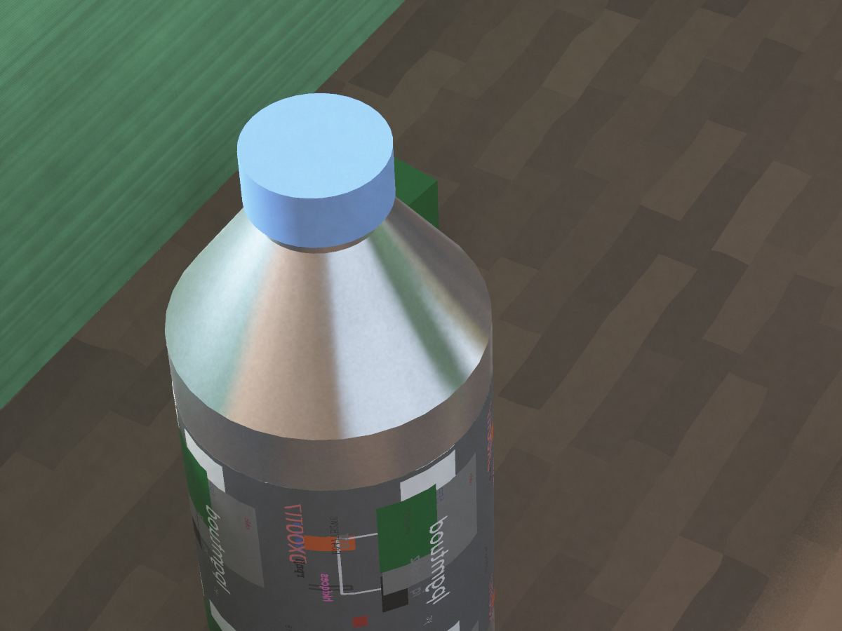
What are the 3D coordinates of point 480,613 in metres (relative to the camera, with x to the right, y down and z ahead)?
(0.013, 0.067, 0.555)

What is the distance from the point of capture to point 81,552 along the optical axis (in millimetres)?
604

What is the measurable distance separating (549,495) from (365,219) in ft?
0.530

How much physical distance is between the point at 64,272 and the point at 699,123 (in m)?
0.191

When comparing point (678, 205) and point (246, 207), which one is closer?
point (246, 207)

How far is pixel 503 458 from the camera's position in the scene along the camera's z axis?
0.621 meters

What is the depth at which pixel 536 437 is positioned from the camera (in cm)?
62.6

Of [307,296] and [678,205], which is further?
[678,205]

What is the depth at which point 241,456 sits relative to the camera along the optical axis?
0.494 meters

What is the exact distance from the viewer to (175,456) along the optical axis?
624mm

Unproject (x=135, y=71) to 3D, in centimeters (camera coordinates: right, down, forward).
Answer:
(-7.3, -6.3, 63.1)

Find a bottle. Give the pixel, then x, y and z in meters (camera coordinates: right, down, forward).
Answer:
(335, 392), at (-0.017, 0.015, 0.481)

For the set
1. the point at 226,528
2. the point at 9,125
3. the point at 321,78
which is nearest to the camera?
the point at 226,528

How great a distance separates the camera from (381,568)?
515 mm

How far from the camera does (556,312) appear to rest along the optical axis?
2.152ft

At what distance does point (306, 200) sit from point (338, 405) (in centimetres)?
4.4

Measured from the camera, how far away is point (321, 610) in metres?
0.523

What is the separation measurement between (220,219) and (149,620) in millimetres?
138
